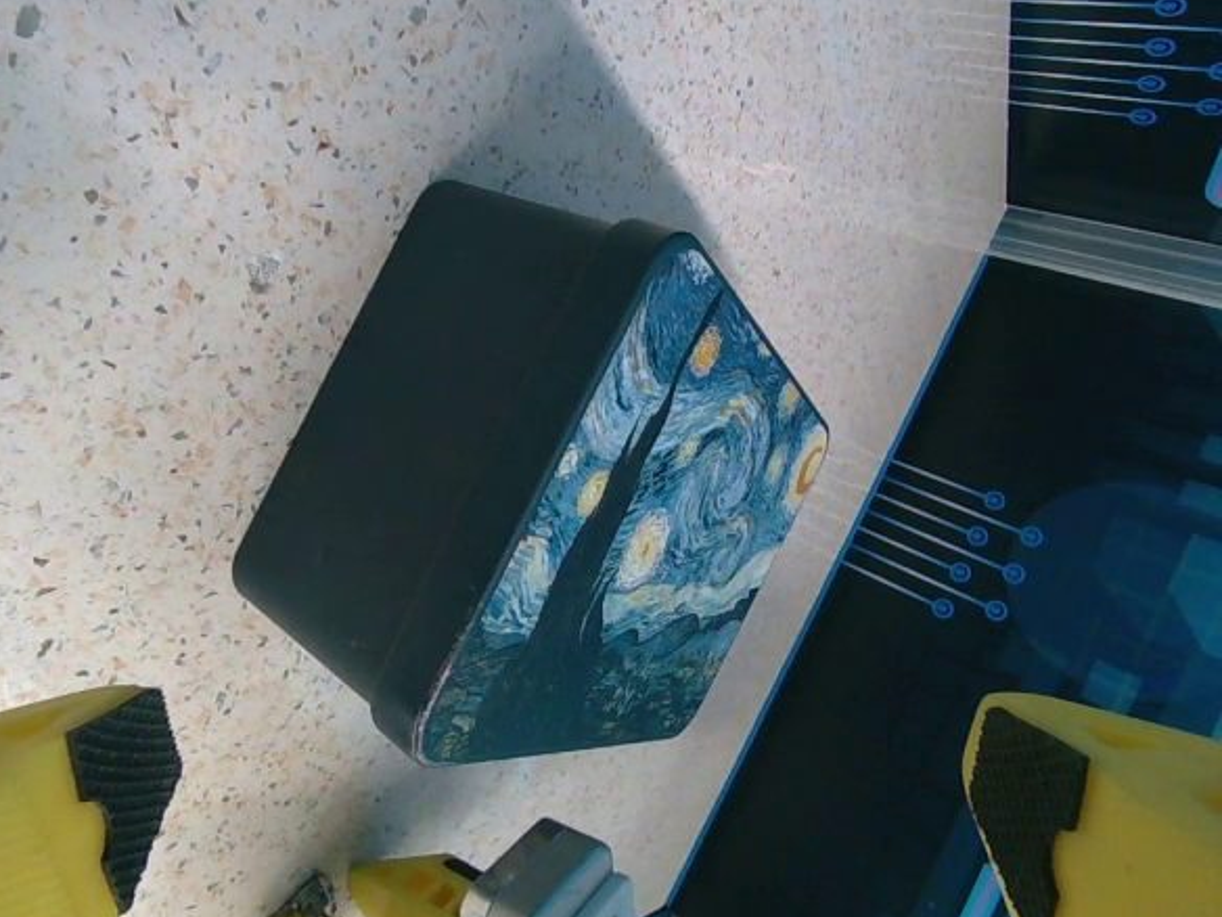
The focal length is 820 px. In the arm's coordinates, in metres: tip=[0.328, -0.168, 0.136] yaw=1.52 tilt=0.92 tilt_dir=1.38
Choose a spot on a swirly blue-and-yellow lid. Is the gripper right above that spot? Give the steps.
Swirly blue-and-yellow lid: at (574, 499)
Where the gripper would land: (62, 391)
Error right in the picture: about 0.066 m
Error up in the picture: about -0.031 m
Picture right, in the arm's axes = (cos(yaw), sin(yaw)) = (cos(1.52), sin(1.52)) = (0.051, 0.999)
Picture up, in the arm's axes = (-sin(yaw), cos(yaw)) = (-0.999, 0.051)
Move = error right * picture right + error up * picture up = 0.066 * (0.051, 0.999) + (-0.031) * (-0.999, 0.051) = (0.034, 0.064) m
Goal = tip + move = (0.328, -0.168) + (0.034, 0.064) = (0.362, -0.104) m
Length of the move = sqrt(0.034^2 + 0.064^2) = 0.072 m
Lined up (within 0.02 m)? 0.072 >= 0.02, so no
